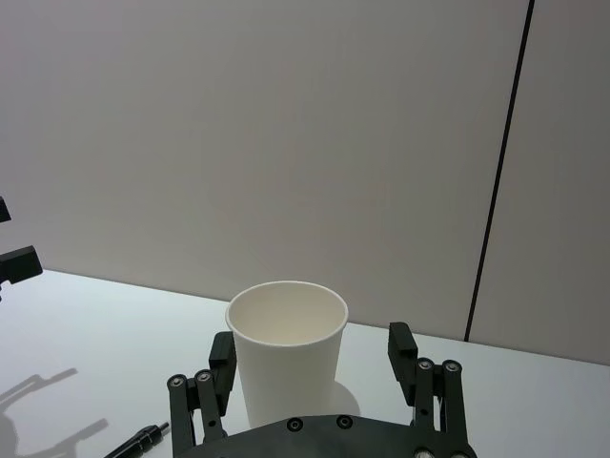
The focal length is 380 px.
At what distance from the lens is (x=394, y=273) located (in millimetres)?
409

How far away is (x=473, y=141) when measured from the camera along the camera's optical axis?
1.117 feet

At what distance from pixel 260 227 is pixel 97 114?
0.777 ft

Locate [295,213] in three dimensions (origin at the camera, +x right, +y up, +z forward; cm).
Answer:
(-0.6, 1.8, 41.7)

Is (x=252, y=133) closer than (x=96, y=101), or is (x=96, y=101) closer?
(x=252, y=133)

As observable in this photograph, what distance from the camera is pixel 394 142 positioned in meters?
0.360

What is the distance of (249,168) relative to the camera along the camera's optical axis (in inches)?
16.28

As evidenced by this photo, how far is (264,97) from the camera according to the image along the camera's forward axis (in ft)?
1.249

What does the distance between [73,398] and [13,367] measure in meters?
0.089

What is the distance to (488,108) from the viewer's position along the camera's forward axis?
0.327 m

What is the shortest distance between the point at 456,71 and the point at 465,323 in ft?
0.849

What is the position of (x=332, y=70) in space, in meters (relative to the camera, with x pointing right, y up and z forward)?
(0.029, 0.150, 0.353)

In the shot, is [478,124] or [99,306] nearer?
[478,124]

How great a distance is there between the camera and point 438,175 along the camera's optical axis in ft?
1.178

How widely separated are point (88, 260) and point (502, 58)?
1.822 feet

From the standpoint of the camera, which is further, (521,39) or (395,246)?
(395,246)

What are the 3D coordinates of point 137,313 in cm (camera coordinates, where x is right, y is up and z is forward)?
(-20.0, -10.2, 45.5)

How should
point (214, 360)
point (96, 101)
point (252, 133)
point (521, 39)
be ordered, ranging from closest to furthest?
point (214, 360), point (521, 39), point (252, 133), point (96, 101)

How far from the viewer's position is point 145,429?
0.955ft

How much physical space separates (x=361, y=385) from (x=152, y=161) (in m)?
0.340

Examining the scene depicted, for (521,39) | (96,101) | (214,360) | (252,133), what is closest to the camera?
(214,360)

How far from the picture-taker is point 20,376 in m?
0.360

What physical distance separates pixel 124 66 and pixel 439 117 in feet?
1.112
